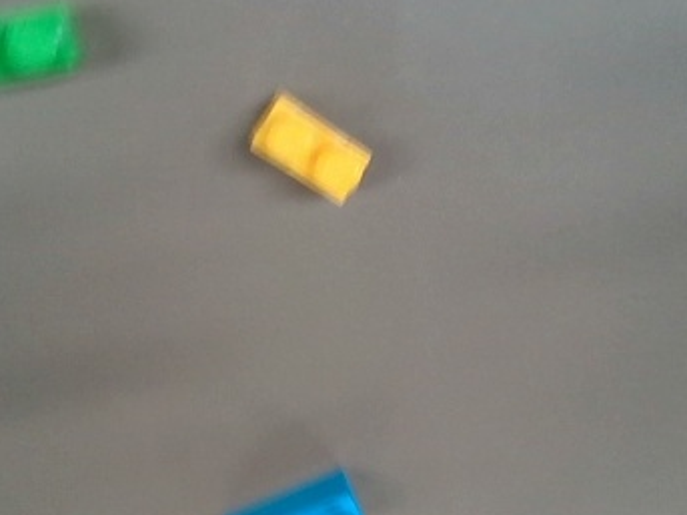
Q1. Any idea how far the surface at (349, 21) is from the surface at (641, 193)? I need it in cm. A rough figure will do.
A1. 22 centimeters.

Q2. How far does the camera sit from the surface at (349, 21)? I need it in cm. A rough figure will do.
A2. 46 centimeters.

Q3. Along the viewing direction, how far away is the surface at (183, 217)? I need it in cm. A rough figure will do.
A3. 48 centimeters.

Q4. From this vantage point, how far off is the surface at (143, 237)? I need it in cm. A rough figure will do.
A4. 47 centimeters.

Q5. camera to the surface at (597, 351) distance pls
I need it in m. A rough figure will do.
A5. 0.55 meters.

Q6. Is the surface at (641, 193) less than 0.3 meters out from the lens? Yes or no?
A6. No.

